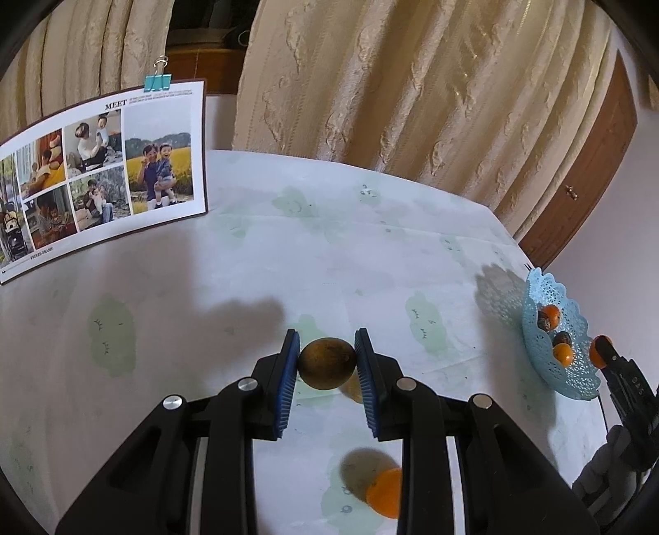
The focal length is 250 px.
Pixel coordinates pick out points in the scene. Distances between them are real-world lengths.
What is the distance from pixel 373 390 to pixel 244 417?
4.2 centimetres

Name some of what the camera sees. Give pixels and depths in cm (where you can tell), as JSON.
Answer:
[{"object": "clipped photo sheet", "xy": [102, 172]}, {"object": "brown round fruit", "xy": [327, 362], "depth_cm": 10.6}, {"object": "basket", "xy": [556, 325]}, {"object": "table", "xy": [247, 267], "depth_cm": 21.3}]

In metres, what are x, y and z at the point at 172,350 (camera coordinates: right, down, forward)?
(-0.108, 0.056, 0.147)

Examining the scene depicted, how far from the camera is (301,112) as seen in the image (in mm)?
459

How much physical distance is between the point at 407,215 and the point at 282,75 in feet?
1.269

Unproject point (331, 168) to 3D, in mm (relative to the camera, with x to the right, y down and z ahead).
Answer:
(7, -145, 339)

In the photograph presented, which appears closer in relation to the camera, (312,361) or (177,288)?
(312,361)

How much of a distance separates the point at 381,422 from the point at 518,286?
0.403 m

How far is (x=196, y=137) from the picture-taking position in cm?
19.4

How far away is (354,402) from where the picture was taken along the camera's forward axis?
0.528ft

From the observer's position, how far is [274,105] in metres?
0.454

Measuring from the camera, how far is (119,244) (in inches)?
7.27

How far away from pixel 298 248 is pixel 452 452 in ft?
0.766

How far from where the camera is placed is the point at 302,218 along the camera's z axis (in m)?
0.279

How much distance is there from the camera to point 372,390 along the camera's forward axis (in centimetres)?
7.6

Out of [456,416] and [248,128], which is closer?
[456,416]

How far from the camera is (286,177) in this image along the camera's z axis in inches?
12.39
